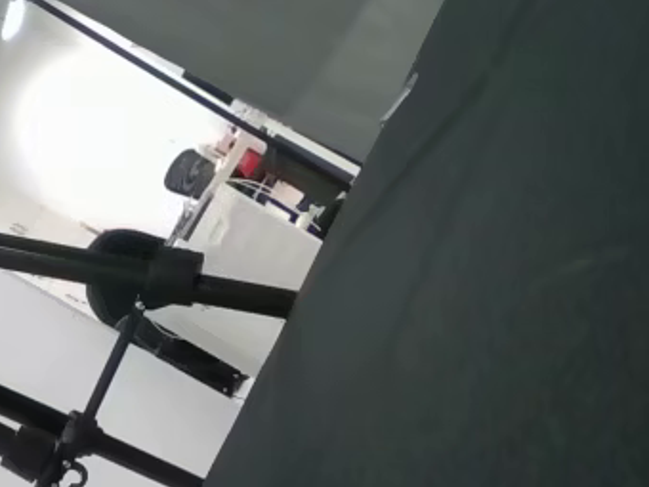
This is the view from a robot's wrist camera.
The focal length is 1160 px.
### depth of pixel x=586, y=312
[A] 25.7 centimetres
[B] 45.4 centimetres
A

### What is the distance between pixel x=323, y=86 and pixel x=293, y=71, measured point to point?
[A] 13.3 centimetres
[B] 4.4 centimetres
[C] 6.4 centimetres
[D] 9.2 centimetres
C

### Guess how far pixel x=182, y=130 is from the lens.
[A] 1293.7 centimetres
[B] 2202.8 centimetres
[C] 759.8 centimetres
C

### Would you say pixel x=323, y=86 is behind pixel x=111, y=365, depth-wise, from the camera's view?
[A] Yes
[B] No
A

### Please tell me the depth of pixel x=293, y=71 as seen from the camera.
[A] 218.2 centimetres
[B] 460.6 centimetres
A

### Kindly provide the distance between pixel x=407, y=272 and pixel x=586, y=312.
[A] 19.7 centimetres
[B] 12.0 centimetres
A

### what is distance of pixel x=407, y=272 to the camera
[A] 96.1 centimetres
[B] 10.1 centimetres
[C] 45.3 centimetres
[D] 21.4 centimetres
C

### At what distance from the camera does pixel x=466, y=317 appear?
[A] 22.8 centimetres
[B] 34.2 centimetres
B

